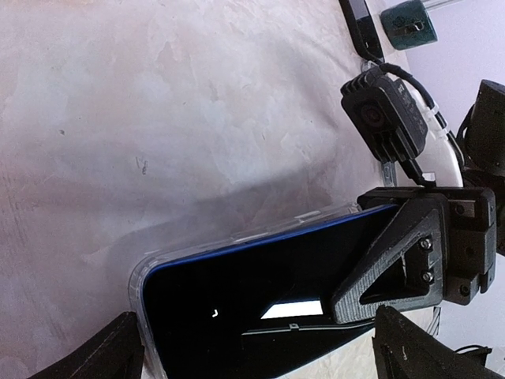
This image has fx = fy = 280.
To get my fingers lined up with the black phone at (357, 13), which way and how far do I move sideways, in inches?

right: 5.1

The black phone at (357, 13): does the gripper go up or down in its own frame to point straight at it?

up

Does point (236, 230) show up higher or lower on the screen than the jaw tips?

higher

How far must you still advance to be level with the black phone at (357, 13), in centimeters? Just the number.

28.9

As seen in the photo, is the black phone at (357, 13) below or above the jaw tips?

above

